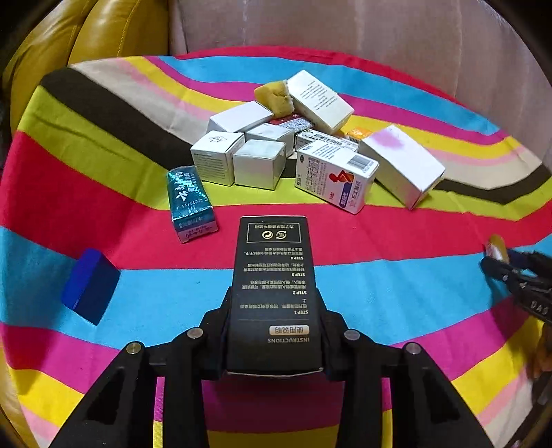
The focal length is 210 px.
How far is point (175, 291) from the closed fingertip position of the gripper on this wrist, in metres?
0.07

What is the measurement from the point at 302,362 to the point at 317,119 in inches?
10.71

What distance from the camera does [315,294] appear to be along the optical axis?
9.4 centimetres

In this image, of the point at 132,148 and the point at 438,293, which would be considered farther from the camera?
the point at 132,148

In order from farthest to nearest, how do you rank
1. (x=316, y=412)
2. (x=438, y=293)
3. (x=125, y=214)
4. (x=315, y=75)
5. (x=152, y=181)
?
(x=315, y=75) > (x=152, y=181) > (x=125, y=214) > (x=438, y=293) > (x=316, y=412)

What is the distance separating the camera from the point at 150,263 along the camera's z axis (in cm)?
14.8

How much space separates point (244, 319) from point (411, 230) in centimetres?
17.6

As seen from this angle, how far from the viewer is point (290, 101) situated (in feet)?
0.79

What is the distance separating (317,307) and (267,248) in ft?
0.13

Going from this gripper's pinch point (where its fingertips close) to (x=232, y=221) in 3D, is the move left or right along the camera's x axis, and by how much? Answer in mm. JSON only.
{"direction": "left", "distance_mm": 35}

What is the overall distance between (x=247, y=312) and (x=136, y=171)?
17.3cm

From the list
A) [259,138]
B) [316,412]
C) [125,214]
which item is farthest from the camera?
[259,138]

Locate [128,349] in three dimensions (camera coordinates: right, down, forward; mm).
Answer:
(-57, 45, 61)

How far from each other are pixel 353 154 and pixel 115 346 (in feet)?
0.82

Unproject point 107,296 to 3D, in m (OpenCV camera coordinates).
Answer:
(-0.126, 0.046, 0.121)

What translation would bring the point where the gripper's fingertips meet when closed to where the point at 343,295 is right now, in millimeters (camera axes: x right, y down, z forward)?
(47, 5, 3)

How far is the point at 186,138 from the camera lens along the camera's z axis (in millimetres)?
215

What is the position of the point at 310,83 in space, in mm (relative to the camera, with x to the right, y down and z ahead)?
(52, -213, 238)

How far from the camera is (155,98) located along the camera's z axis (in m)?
0.20

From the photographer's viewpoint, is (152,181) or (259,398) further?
(152,181)

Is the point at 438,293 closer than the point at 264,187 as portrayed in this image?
Yes

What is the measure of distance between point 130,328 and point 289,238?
4.89 inches

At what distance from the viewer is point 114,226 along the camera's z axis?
15.0 cm

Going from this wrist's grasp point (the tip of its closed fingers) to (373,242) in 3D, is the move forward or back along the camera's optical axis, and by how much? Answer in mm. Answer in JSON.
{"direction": "forward", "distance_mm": 36}

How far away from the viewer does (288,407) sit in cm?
8.8

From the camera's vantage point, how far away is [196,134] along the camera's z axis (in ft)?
0.72

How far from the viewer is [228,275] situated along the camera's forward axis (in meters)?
0.15
